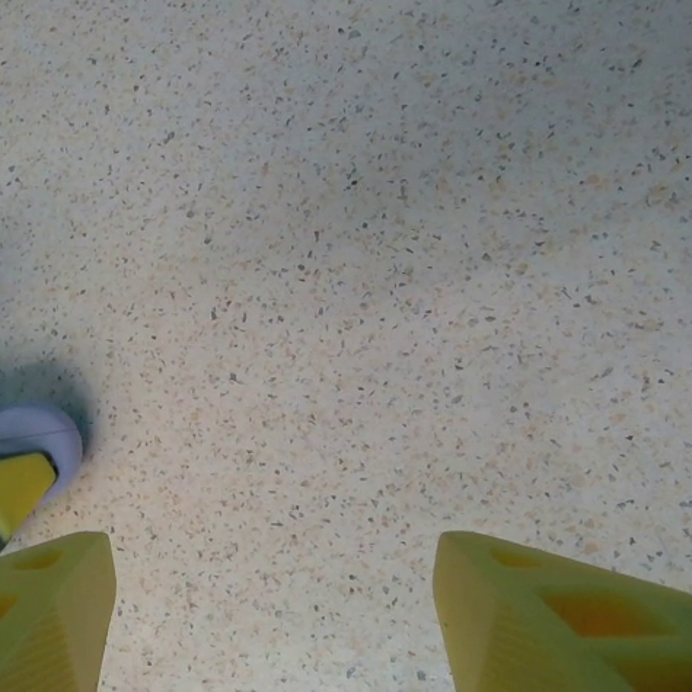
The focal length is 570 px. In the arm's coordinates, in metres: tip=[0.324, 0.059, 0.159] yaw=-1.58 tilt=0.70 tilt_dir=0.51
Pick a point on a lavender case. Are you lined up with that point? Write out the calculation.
Lavender case: pixel (37, 427)
Going straight down, the gripper lands at: (415, 478)
Error right in the image ≈ -0.174 m
Error up in the image ≈ 0.021 m
Image right, in the arm's axes = (cos(yaw), sin(yaw)) = (cos(-1.58), sin(-1.58)) = (-0.009, -1.000)
Image up, in the arm's axes = (-sin(yaw), cos(yaw)) = (1.000, -0.009)
Move = error right * image right + error up * image up = -0.174 * (-0.009, -1.000) + 0.021 * (1.000, -0.009) = (0.023, 0.174) m
New position = tip + move = (0.324, 0.059) + (0.023, 0.174) = (0.347, 0.233) m
Distance to move = sqrt(0.023^2 + 0.174^2) = 0.176 m
Lined up (within 0.02 m)? 0.176 >= 0.02, so no
